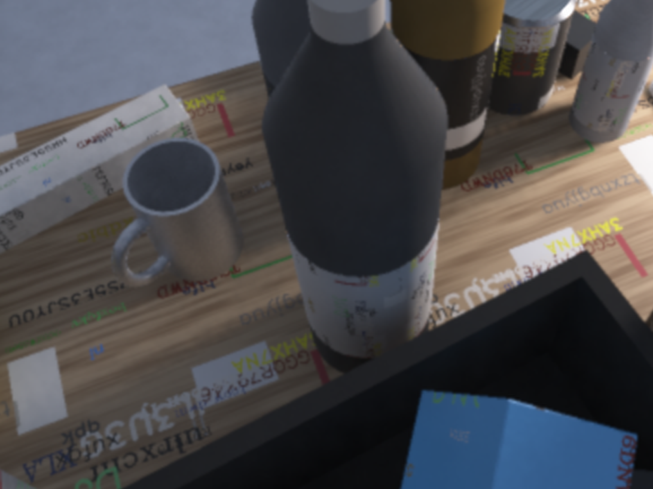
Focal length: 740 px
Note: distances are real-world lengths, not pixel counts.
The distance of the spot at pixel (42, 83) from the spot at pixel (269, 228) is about 148.8 cm.
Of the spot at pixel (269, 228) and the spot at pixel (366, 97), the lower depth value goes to the spot at pixel (366, 97).
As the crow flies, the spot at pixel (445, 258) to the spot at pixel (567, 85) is 21.6 cm.
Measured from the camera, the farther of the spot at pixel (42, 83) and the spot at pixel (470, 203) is the spot at pixel (42, 83).
